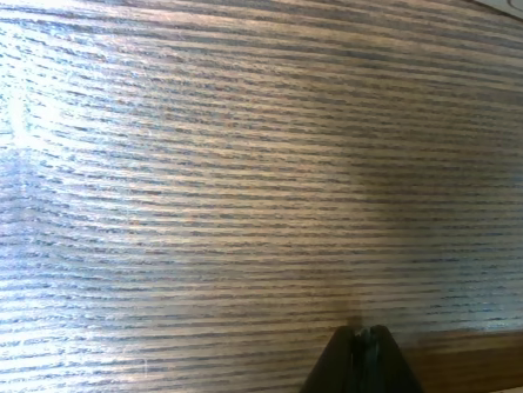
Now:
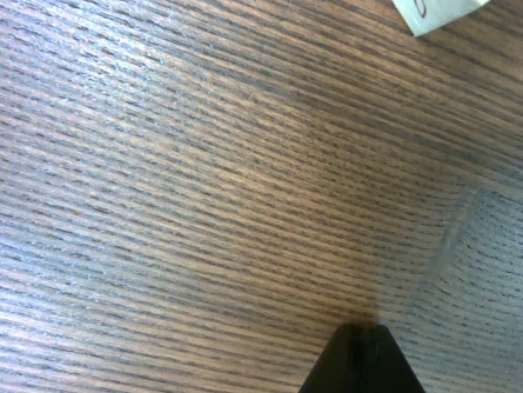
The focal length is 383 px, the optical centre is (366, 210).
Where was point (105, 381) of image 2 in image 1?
out of view
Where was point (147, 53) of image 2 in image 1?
out of view
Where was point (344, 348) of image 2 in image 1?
on the gripper
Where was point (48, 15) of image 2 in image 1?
out of view
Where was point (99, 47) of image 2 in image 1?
out of view
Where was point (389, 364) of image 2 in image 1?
on the gripper
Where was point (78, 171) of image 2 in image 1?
out of view
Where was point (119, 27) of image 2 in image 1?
out of view
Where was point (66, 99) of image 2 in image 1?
out of view
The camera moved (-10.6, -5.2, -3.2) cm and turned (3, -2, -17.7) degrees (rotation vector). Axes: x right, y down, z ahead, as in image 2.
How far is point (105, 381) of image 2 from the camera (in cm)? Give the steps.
In image 1: out of view, so can't triangulate
Estimated depth ≈ 9.0 cm
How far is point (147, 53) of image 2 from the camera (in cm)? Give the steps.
In image 1: out of view, so can't triangulate
Estimated depth ≈ 7.2 cm
